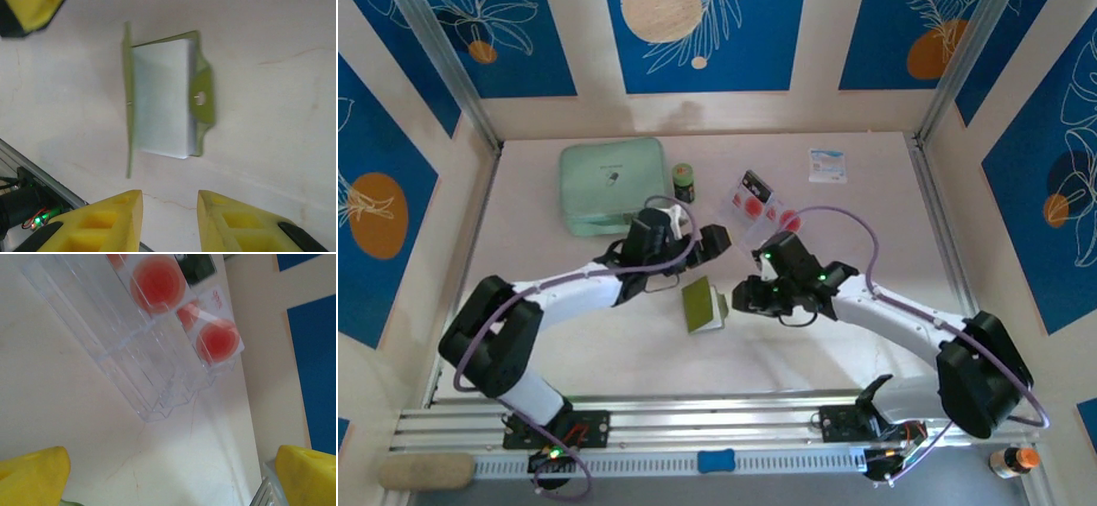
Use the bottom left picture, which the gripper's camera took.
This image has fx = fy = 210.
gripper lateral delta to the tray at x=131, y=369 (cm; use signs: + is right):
-5
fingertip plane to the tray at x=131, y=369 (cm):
16
